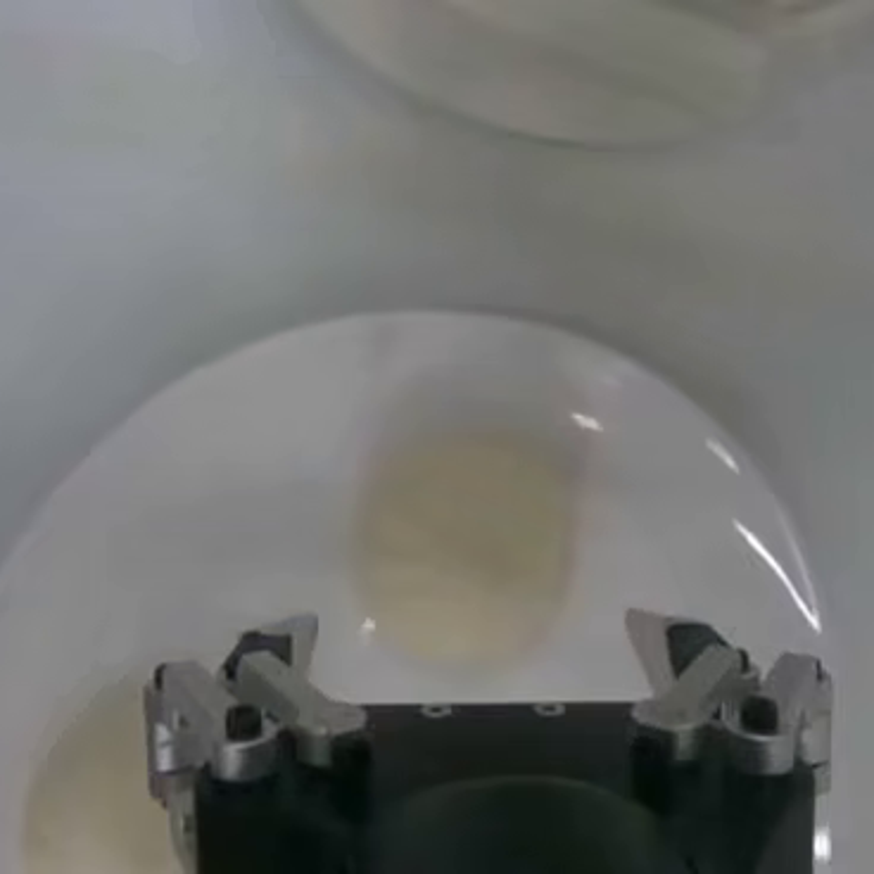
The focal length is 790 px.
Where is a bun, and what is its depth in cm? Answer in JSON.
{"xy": [461, 545], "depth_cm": 27.4}
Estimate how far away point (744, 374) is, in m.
0.29
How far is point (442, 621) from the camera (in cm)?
27.4
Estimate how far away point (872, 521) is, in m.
0.30
